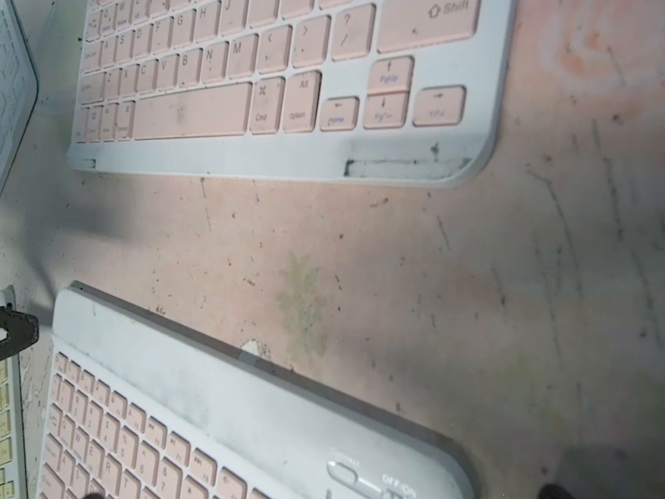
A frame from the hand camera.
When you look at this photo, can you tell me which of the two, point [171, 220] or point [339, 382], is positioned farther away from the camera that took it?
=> point [171, 220]
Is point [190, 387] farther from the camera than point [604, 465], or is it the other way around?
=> point [190, 387]
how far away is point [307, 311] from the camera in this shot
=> around 0.145 metres
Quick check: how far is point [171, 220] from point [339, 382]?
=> around 0.111 metres
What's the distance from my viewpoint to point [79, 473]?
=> around 0.228 metres
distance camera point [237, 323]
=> around 0.165 metres
